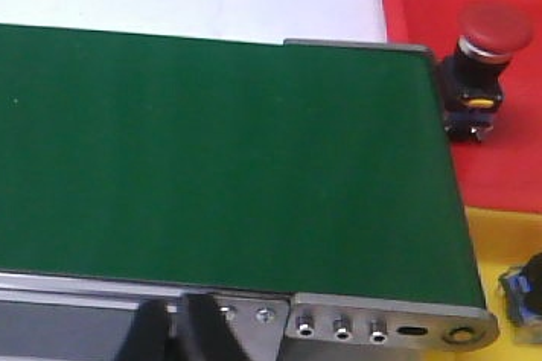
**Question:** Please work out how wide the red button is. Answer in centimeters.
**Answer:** Somewhere near 3.5cm.

